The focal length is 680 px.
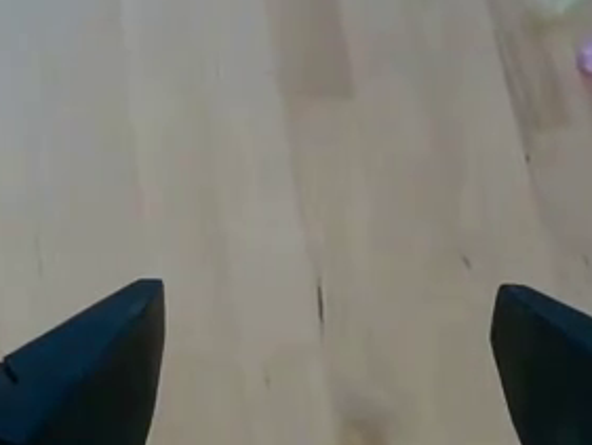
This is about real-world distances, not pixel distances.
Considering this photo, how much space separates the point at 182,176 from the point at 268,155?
5.5 cm

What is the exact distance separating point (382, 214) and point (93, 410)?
0.349 m

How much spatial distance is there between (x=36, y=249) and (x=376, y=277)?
206 millimetres

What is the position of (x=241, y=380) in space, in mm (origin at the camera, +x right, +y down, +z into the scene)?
(-32, 91, 395)

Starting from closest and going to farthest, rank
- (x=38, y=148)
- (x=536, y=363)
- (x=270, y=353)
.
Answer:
(x=536, y=363)
(x=270, y=353)
(x=38, y=148)

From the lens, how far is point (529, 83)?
43.1 centimetres

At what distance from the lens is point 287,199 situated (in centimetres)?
41.7

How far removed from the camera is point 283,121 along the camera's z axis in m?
0.427

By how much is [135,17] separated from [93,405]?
40.8 centimetres

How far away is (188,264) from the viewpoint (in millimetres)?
409

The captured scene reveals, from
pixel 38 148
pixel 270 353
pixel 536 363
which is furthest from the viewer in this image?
pixel 38 148

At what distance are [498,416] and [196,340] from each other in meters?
0.176

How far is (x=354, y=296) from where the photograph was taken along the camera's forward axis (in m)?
0.404

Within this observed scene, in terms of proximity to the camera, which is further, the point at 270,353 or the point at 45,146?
the point at 45,146

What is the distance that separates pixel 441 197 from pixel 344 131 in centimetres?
7.1

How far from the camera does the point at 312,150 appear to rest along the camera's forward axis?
0.423 meters

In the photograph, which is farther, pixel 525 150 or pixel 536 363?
pixel 525 150

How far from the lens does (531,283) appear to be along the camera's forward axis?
405mm

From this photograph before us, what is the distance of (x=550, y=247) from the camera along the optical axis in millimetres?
409

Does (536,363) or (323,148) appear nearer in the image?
(536,363)

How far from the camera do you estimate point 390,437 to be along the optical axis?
388mm

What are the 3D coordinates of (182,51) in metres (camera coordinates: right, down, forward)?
(-0.074, -0.111, 0.437)

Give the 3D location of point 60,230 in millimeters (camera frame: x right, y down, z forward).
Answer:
(-145, 5, 414)
